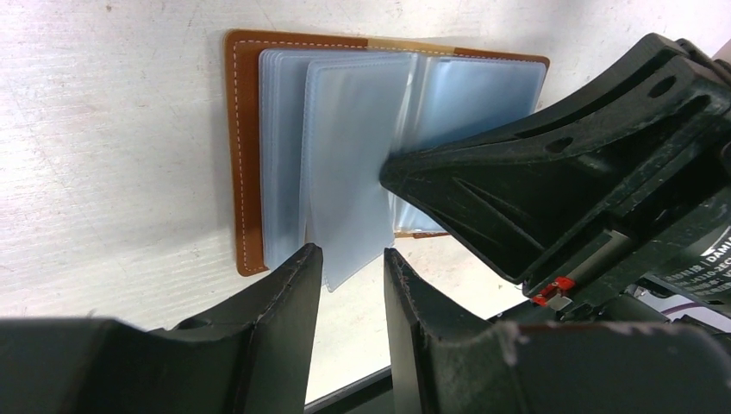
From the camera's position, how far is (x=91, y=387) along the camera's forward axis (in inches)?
1.23

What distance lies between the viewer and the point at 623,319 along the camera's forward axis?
413 millimetres

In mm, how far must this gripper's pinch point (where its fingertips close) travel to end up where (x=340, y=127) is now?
52

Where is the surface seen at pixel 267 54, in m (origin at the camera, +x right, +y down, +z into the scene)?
(-0.034, -0.055, 0.131)

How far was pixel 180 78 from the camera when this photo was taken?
0.13 meters

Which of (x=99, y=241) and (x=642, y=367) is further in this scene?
(x=99, y=241)

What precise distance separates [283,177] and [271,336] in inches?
3.66

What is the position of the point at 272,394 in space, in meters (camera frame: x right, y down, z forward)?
(-0.019, 0.038, 0.077)

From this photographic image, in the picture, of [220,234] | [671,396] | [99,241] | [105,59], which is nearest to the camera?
[671,396]

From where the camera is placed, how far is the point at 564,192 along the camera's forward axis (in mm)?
146

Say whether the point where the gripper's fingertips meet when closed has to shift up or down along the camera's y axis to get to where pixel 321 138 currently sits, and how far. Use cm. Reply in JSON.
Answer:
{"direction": "up", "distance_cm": 4.6}

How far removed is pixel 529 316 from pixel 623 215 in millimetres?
269

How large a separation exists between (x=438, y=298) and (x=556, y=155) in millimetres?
78

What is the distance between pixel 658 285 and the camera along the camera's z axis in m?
0.16

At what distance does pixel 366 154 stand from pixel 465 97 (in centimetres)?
5.6

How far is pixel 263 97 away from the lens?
0.457 ft

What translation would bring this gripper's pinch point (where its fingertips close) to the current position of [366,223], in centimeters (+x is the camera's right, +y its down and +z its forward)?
(0.7, -1.1, 3.8)

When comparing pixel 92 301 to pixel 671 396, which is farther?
pixel 92 301

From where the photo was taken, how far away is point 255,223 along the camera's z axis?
16.7cm

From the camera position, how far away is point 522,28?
195mm

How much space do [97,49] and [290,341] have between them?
10.7cm

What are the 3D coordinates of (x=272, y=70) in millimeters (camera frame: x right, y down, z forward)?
(-32, -50, 132)

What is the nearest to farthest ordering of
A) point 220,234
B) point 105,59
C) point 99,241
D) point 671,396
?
point 671,396 < point 105,59 < point 99,241 < point 220,234

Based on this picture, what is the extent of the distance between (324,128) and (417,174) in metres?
0.05

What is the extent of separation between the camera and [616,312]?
16.65 inches

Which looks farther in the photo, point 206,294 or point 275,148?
point 206,294

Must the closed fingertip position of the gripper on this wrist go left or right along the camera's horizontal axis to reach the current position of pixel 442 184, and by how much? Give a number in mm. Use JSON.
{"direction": "right", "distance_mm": 41}
